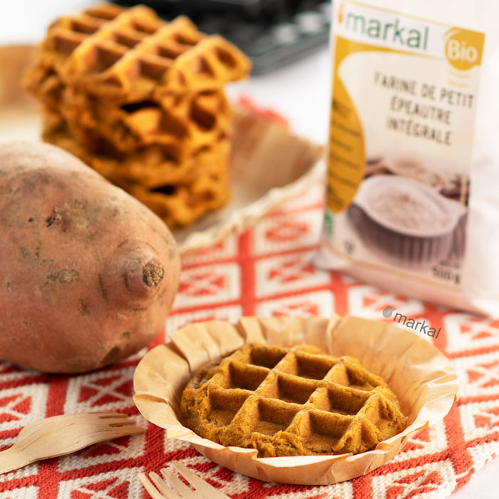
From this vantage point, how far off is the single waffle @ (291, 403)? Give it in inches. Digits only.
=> 20.8
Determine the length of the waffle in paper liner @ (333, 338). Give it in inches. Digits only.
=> 6.1
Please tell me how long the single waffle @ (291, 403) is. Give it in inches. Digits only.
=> 4.1
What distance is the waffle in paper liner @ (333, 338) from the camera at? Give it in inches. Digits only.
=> 23.0
